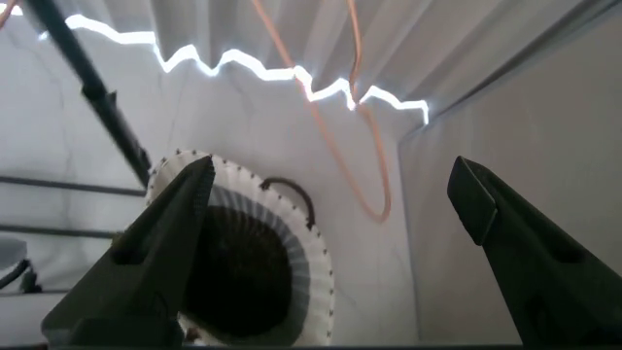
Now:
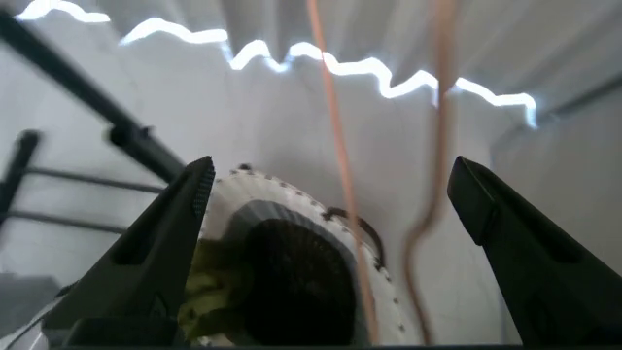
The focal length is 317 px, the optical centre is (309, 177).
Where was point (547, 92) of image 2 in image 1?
[437, 98]
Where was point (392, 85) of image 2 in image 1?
[314, 90]
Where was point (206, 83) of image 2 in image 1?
[137, 83]
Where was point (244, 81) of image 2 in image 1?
[176, 83]
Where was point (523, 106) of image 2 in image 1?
[420, 109]
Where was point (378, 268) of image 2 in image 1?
[309, 227]
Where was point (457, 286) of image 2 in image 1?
[376, 259]
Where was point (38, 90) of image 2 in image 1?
out of view
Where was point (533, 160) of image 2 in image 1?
[428, 151]
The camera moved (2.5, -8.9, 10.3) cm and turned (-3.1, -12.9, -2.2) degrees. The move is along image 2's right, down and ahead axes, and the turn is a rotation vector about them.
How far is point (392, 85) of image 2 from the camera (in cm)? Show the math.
In image 1: (314, 90)
Lens distortion: small
Corrected for the turn = (314, 90) rotated by (3.1, 12.9, 2.2) degrees = (392, 70)
Shift in y = 70 − 85 = -15 px
Pixels from centre = 70 − 177 = -107 px
Depth = (focal length × move down − pixels from centre × move ahead) / shift = (317 × (-8.9) − (-107) × 10.3) / (-15) = (-2821.3 − (-1102.1)) / (-15) = -1719.2 / (-15) = 114.6 cm
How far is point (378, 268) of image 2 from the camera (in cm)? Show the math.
In image 1: (309, 227)
Lens distortion: small
Corrected for the turn = (309, 227) rotated by (3.1, 12.9, 2.2) degrees = (380, 212)
Shift in y = 212 − 268 = -56 px
Pixels from centre = 212 − 177 = 35 px
Depth = (focal length × move down − pixels from centre × move ahead) / shift = (317 × (-8.9) − 35 × 10.3) / (-56) = (-2821.3 − 360.5) / (-56) = -3181.8 / (-56) = 56.8 cm
